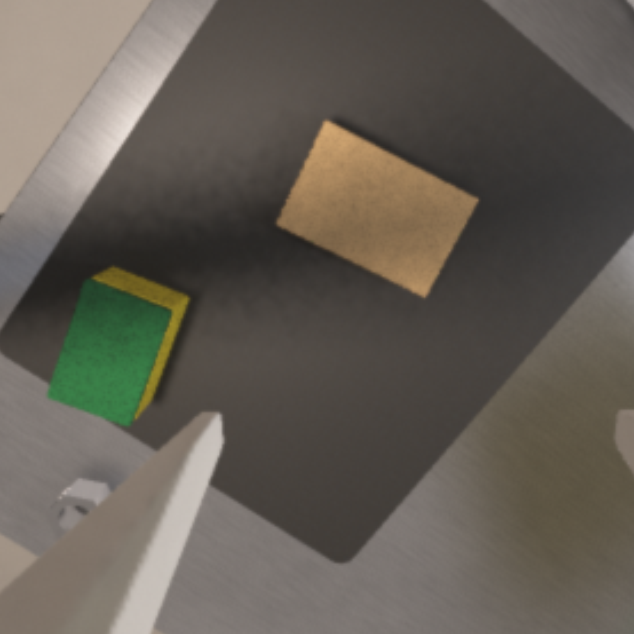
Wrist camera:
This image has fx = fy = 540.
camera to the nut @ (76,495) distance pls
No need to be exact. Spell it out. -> four hundred forty-five millimetres
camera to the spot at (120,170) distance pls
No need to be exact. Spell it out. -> three hundred eighty-one millimetres
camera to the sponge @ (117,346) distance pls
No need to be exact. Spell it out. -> three hundred eighty-one millimetres
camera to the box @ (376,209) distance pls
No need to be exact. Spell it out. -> three hundred fifty millimetres
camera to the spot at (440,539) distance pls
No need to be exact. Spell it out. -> four hundred fifty-two millimetres
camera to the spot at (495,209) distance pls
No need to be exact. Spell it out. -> three hundred sixty-two millimetres
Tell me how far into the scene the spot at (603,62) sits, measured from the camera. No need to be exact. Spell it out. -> three hundred twenty-four millimetres
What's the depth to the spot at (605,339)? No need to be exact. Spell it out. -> three hundred eighty-five millimetres
